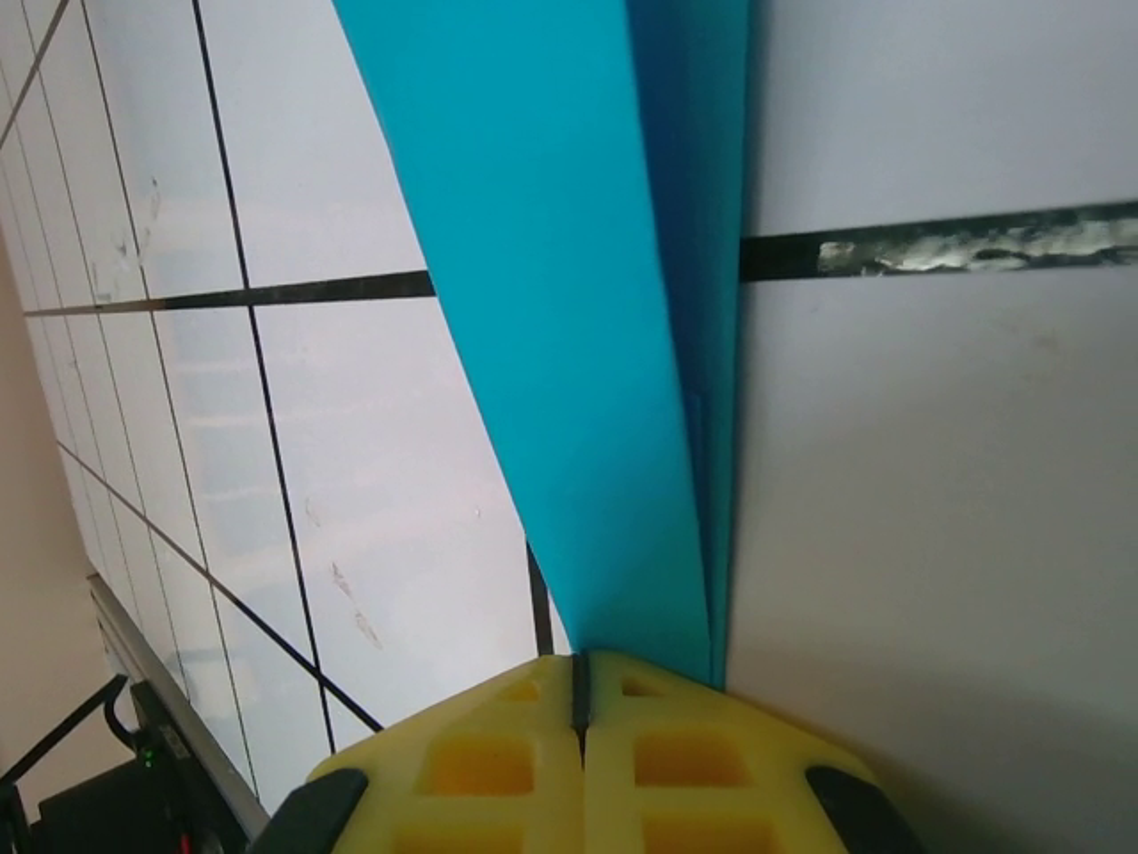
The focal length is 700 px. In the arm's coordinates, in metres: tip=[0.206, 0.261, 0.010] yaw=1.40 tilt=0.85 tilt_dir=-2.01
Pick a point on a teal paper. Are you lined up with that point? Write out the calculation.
Teal paper: pixel (507, 105)
Going straight down, the gripper lands at: (605, 681)
Offset right in the picture ≈ 0.003 m
Offset up in the picture ≈ 0.071 m
Picture right, in the arm's axes = (cos(yaw), sin(yaw)) = (cos(1.40), sin(1.40)) = (0.170, 0.985)
Picture up, in the arm's axes = (-sin(yaw), cos(yaw)) = (-0.985, 0.170)
Move = offset right · picture right + offset up · picture up = 0.003 · (0.170, 0.985) + 0.071 · (-0.985, 0.170) = (-0.069, 0.015) m
Goal = tip + move = (0.206, 0.261) + (-0.069, 0.015) = (0.137, 0.276) m
Length of the move = √((-0.069)² + 0.015²) = 0.071 m
Lined up (within 0.02 m)? 0.071 ≥ 0.02, so no
